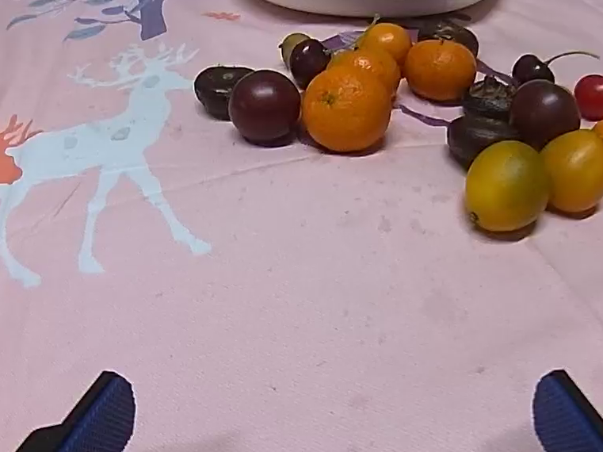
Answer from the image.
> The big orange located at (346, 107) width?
1.8 inches.
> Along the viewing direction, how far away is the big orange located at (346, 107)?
9.0 inches.
